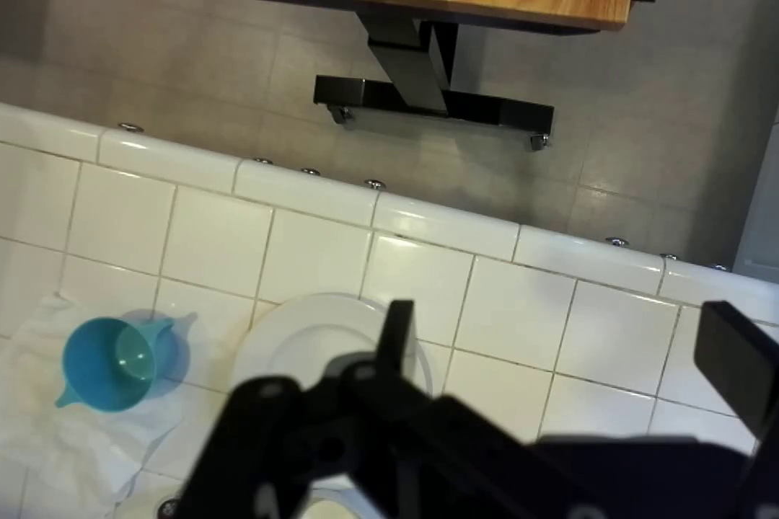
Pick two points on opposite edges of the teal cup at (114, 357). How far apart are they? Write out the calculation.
Real size ≈ 9.5 cm
Edges: (114, 412), (115, 319)
Apparent size = √((115 − 114)² + (412 − 319)²) = 93 px
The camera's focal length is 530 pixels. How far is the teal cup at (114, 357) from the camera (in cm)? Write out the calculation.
Depth = focal length × real size / apparent size = 530 × 9.5 / 93 = 54.1 cm
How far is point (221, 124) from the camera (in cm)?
154.4
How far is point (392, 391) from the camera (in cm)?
10.8
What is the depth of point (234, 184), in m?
0.574
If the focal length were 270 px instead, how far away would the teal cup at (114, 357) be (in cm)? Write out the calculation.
Depth = focal length × real size / apparent size = 270 × 9.5 / 93 = 27.6 cm
